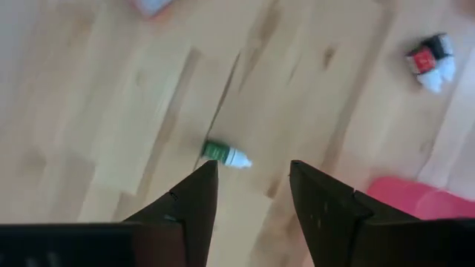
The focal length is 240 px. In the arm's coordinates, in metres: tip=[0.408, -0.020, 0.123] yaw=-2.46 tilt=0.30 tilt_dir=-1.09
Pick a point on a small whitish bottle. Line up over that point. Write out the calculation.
Small whitish bottle: pixel (218, 151)
Where the gripper would land: (238, 142)
Error right in the image ≈ -0.019 m
Error up in the image ≈ -0.006 m
Image right, in the arm's axes = (cos(yaw), sin(yaw)) = (cos(-2.46), sin(-2.46)) = (-0.777, -0.630)
Image up, in the arm's axes = (-sin(yaw), cos(yaw)) = (0.630, -0.777)
Move = error right * image right + error up * image up = -0.019 * (-0.777, -0.630) + (-0.006) * (0.630, -0.777) = (0.011, 0.017) m
Target = tip + move = (0.408, -0.020) + (0.011, 0.017) = (0.419, -0.003) m
Distance to move = sqrt(0.011^2 + 0.017^2) = 0.02025 m
Lined up before moving (within 0.02 m)? 0.02025 >= 0.02, so no
